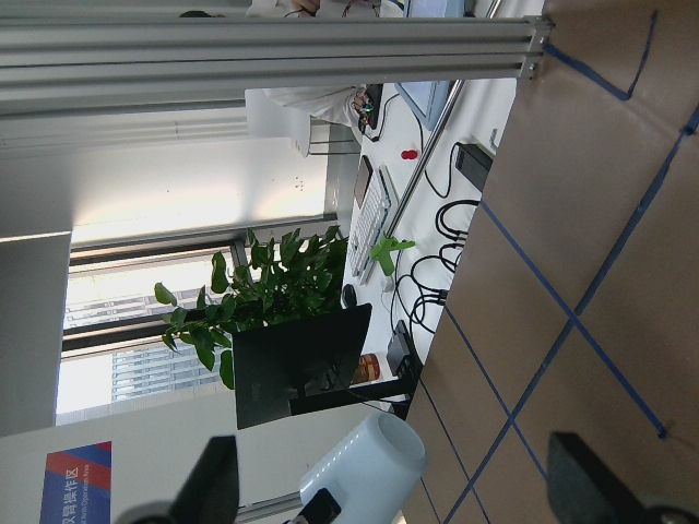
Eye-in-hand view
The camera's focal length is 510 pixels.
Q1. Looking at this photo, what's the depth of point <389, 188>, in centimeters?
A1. 125.6 centimeters

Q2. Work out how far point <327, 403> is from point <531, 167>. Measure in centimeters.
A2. 81.6 centimeters

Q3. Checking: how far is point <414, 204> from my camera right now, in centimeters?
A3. 116.8 centimeters

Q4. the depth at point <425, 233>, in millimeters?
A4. 1131 millimeters

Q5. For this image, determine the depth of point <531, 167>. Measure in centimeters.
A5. 64.4 centimeters

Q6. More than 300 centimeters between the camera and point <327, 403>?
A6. No

